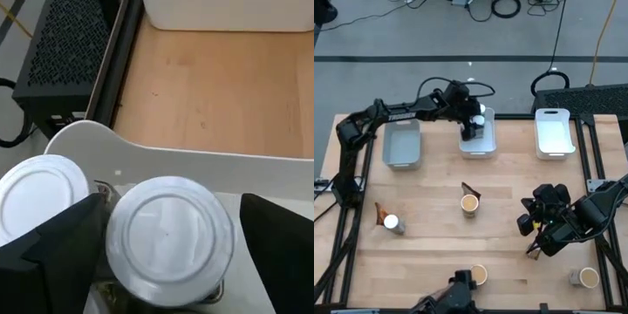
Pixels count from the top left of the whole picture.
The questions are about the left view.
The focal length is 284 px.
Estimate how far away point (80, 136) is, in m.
0.165
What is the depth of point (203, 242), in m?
0.085
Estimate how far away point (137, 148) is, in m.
0.186
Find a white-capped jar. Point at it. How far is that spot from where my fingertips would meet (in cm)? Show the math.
Where the fingertips would meet: at (174, 209), depth ≈ 11.0 cm
White-capped jar: at (169, 228), depth ≈ 8.8 cm
Forward = object depth - fingertip depth = 8.8 - 11.0 = -2.2 cm
Right of the fingertips ≈ -0.3 cm
Down from the fingertips ≈ 0.3 cm
Total distance = √(forward² + right² + down²) = √((-2.2)² + (-0.3)² + 0.3²) = 2.2 cm
